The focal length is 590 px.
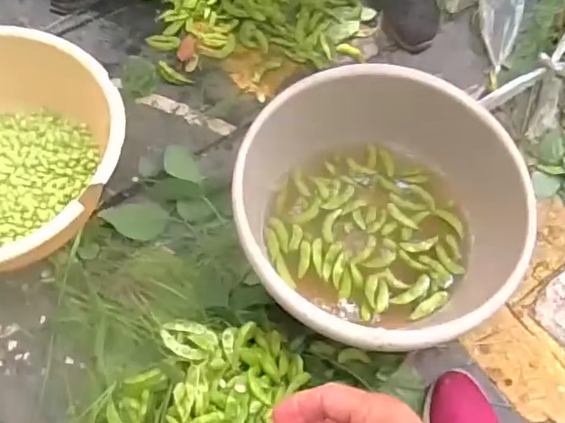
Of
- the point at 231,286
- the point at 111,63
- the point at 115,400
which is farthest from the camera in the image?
the point at 111,63

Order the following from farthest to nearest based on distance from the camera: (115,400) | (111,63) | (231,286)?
(111,63) > (231,286) > (115,400)

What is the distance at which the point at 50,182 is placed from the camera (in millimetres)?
784

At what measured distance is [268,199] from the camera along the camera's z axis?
2.547 feet

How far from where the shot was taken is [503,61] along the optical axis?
37.47 inches

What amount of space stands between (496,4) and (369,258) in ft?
1.755

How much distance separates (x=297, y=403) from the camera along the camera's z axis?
334mm

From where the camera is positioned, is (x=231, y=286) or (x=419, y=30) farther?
(x=419, y=30)

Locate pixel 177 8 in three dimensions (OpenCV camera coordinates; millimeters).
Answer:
(-168, -327, 951)

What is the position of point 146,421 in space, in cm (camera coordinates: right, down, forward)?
(-15.1, 23.4, 65.5)

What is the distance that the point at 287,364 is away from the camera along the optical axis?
26.91 inches

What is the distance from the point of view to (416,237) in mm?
773

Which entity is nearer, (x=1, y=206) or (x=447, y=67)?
(x=1, y=206)

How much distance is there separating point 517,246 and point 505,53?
1.339ft

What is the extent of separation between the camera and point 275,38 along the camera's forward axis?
3.085ft

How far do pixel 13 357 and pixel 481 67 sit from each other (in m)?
0.797

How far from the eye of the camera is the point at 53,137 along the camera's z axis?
814 millimetres

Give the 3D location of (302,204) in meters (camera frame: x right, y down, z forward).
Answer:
(0.026, -0.009, 0.788)

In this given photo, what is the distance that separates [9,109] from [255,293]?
469 mm

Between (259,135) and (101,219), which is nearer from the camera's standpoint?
(259,135)

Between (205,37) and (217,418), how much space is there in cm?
58.9

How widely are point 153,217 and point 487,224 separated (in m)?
0.432

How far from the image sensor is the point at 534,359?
29.84 inches
